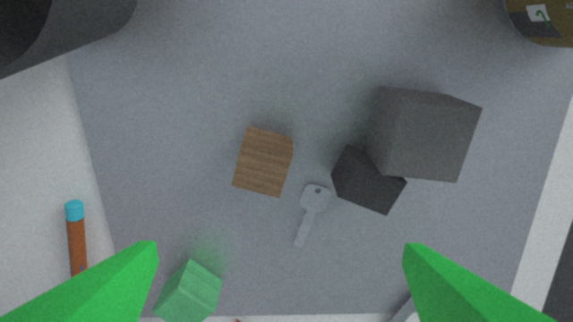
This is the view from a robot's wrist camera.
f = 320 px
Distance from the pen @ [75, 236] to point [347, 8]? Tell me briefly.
Close to 0.23 m.

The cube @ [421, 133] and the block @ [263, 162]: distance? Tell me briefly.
I get 0.08 m.

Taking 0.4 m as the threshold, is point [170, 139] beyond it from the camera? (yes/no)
no

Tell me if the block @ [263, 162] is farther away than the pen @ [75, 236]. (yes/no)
no

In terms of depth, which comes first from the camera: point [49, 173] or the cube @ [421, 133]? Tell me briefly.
That would be the cube @ [421, 133].

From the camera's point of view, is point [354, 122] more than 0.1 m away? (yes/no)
yes

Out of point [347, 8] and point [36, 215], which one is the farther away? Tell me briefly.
I'd go with point [36, 215].

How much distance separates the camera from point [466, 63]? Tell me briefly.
It's about 0.19 m away.

